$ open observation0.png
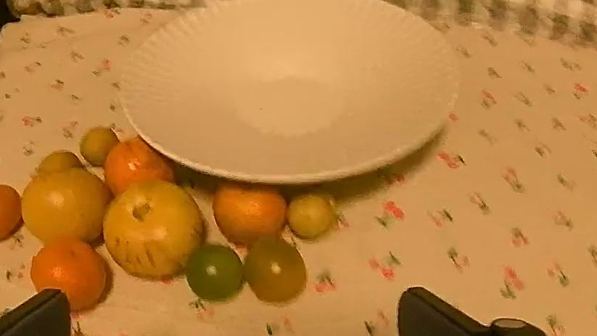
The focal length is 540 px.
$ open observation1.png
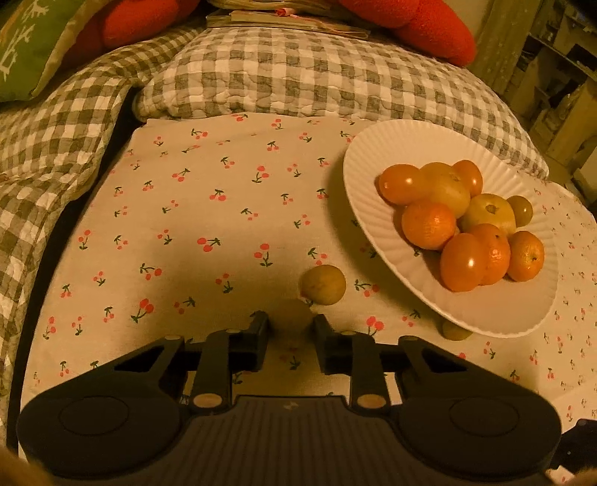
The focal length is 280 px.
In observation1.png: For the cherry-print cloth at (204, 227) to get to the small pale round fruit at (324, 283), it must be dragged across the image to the right.
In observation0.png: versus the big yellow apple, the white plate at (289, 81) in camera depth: farther
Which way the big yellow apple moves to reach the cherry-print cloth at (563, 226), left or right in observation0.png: right.
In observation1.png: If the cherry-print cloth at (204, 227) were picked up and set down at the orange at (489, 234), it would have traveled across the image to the right.
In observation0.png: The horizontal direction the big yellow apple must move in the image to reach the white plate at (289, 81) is right.
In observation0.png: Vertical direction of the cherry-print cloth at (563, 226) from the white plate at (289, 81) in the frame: down
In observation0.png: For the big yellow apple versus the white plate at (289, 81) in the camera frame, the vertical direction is down.
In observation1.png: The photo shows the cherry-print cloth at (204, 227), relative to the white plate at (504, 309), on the left.
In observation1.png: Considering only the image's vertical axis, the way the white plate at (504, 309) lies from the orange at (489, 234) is down.
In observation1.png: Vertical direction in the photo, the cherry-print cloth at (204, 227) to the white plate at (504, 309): down.
